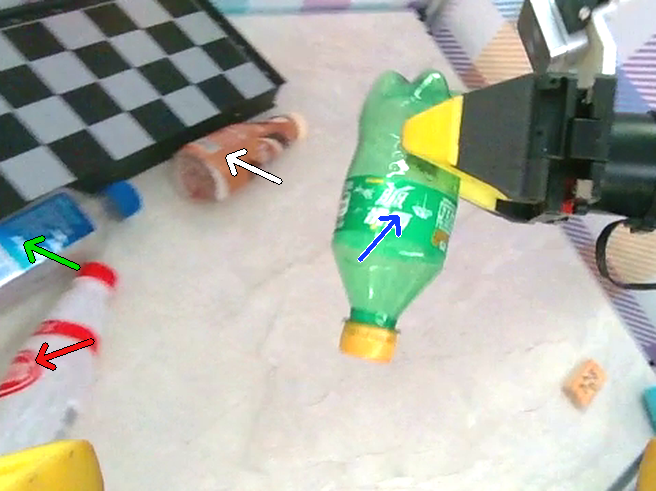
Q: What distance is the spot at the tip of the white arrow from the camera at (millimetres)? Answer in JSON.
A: {"answer_mm": 492}
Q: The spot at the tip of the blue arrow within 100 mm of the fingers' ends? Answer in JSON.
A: {"answer": false}
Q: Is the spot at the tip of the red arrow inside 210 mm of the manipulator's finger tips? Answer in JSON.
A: {"answer": false}
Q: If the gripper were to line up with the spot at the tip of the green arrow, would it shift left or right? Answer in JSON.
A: {"answer": "left"}
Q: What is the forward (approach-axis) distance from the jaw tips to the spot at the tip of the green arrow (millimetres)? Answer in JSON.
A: {"answer_mm": 286}
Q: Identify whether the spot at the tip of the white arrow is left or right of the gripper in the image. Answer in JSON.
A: {"answer": "left"}
